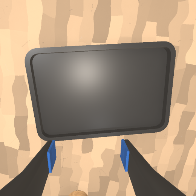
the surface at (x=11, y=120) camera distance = 20.0cm.
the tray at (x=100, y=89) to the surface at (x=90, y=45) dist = 6.8cm.
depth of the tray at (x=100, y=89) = 20.3cm.
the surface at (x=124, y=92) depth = 20.9cm.
